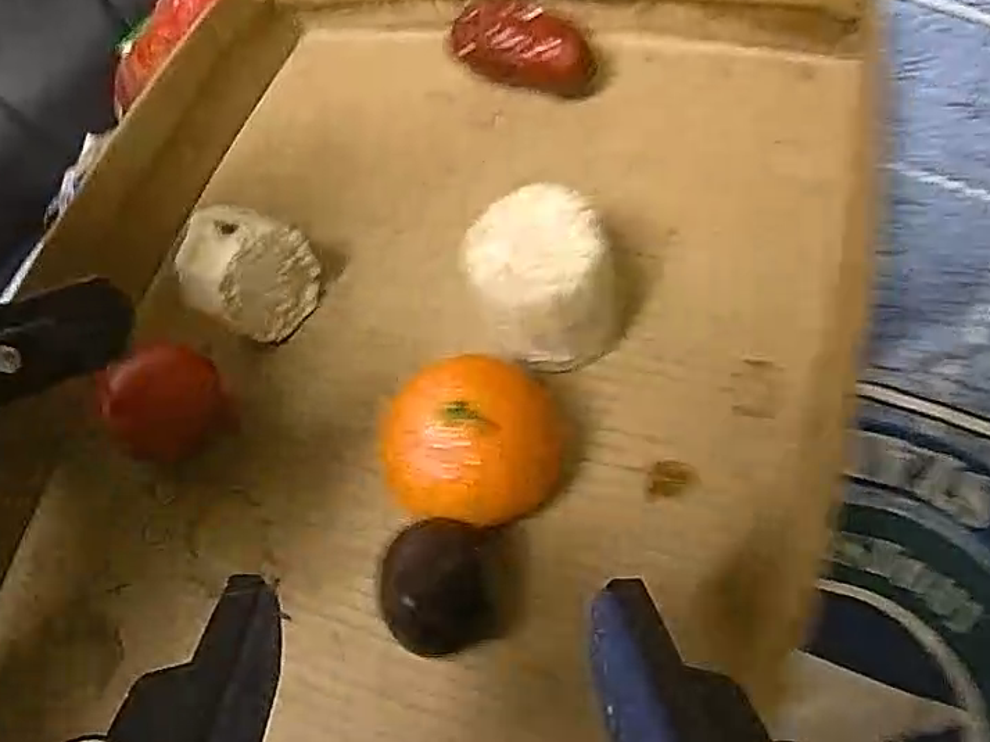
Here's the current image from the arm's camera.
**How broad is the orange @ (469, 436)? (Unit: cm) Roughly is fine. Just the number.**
4

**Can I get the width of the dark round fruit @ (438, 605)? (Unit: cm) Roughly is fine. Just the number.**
2

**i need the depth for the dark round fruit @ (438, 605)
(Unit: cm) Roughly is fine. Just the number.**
15

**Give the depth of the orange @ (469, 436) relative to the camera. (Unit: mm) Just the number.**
162

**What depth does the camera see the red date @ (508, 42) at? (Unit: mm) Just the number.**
226

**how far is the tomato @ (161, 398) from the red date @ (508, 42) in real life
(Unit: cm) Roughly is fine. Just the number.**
13

